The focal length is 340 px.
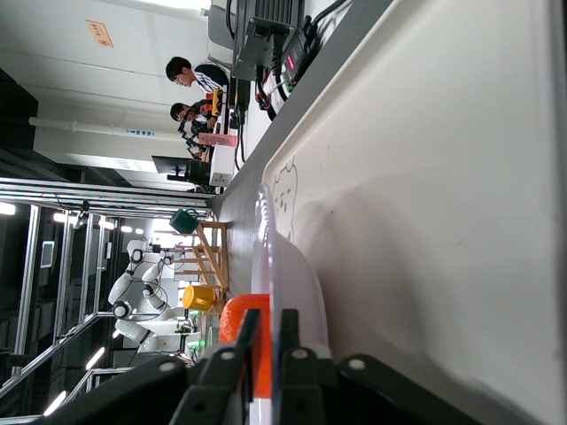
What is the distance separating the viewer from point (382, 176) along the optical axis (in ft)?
0.574

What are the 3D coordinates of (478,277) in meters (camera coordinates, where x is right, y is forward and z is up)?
(0.062, 0.110, -0.021)

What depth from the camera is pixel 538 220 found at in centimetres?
9.2

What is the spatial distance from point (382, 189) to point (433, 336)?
74 millimetres

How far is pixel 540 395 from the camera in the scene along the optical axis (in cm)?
8.7

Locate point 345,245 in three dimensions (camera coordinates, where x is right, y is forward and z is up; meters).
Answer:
(0.036, 0.210, -0.020)

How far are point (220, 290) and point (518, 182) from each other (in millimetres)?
973

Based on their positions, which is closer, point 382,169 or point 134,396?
point 134,396

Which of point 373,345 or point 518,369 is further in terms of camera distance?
point 373,345

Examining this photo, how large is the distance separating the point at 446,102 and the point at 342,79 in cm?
9.1

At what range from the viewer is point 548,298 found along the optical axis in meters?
0.087

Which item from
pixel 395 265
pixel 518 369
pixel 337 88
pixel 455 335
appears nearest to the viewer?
pixel 518 369

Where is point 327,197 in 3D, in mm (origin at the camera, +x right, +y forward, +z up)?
(29, 246, 12)

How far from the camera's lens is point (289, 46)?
36.4 cm

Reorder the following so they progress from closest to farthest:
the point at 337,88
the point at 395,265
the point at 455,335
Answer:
the point at 455,335 → the point at 395,265 → the point at 337,88

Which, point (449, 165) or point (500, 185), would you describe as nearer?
point (500, 185)

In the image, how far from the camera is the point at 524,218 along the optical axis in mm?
96

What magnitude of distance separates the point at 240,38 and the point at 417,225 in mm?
456

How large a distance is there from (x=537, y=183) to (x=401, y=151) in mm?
70

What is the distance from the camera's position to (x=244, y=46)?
1.491 feet

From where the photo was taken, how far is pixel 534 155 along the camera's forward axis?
95 millimetres

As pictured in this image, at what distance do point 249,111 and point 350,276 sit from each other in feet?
2.295

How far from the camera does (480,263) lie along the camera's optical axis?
0.110 meters
